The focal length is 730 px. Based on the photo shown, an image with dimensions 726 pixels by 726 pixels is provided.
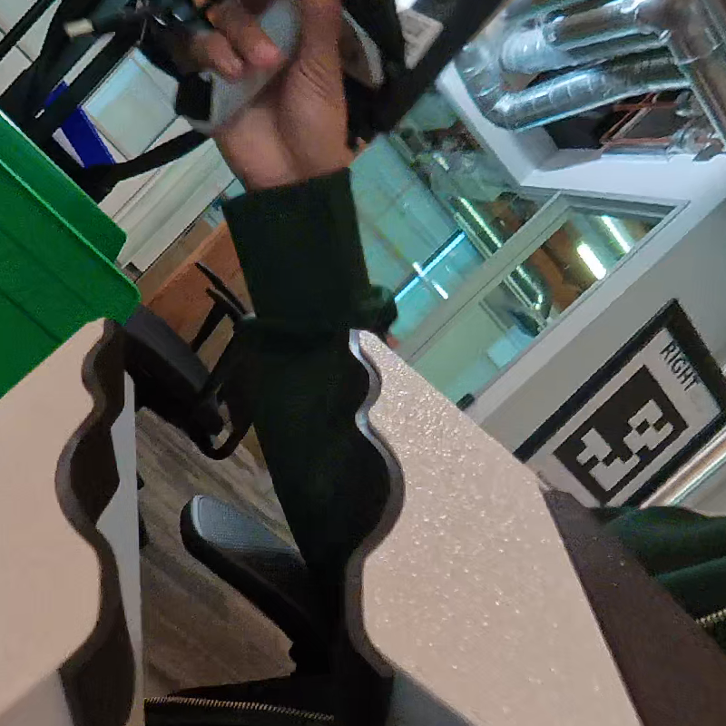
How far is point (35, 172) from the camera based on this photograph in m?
0.527

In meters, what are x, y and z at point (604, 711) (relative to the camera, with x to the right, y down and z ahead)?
(0.021, 0.032, 0.069)

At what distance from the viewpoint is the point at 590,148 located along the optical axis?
459.4cm

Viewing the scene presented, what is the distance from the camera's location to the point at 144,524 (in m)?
2.348

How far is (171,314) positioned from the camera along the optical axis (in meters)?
2.955

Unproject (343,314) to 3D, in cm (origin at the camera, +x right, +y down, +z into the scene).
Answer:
(-1.6, -2.7, 43.9)

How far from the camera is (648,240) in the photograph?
11.070ft

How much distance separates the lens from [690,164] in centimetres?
371.9

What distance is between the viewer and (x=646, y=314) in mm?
3302

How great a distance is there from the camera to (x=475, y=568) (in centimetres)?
8.3

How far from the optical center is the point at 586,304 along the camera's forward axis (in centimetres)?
332.2
